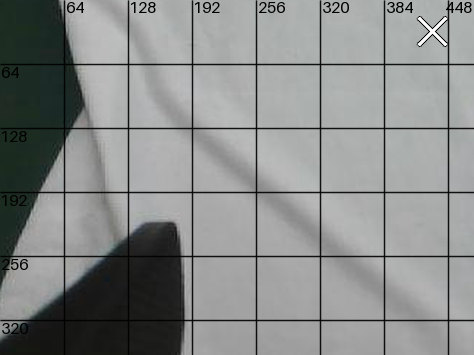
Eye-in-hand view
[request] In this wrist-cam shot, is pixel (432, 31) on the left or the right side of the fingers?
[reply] right
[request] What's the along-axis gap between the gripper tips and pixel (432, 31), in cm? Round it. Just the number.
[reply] 26
